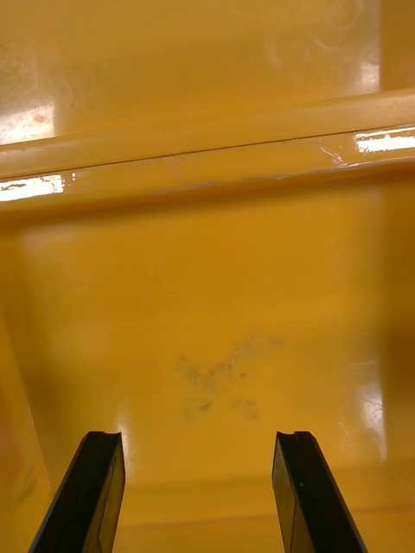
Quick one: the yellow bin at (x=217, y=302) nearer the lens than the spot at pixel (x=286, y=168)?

No.

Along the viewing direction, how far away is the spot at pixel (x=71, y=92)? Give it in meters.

0.212 m.

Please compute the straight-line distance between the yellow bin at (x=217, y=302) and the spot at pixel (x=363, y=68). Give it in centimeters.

17.3 cm.

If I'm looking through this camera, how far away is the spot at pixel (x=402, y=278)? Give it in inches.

9.3 in.

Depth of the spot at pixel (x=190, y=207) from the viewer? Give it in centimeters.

22.7 cm.

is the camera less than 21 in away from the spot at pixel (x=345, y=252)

Yes.

